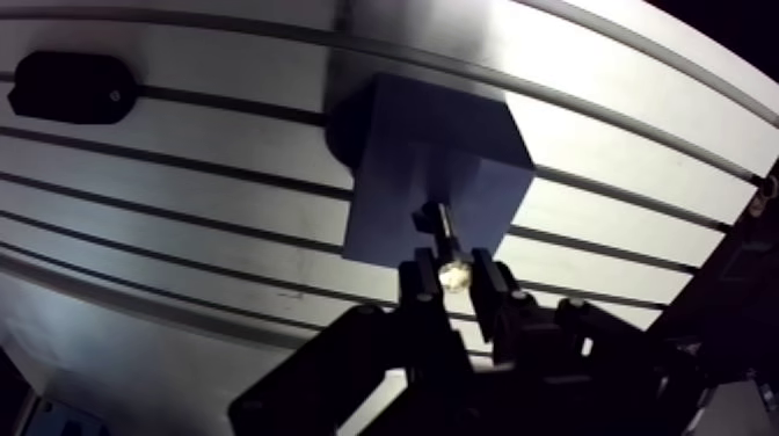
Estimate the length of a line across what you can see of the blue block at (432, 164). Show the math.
Actual size ≈ 8.1 cm
Endpoints: (352, 176), (527, 150)
Apparent size = √((527 − 352)² + (176 − 150)²) = 177 px
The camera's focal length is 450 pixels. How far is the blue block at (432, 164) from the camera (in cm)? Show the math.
Distance = focal length × actual size ÷ apparent size = 450 × 8.1 ÷ 177 = 20.6 cm
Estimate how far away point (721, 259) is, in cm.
158.0
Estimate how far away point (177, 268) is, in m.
0.346
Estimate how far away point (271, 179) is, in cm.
28.8
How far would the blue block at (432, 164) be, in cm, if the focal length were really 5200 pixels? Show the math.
Distance = focal length × actual size ÷ apparent size = 5200 × 8.1 ÷ 177 = 238.0 cm
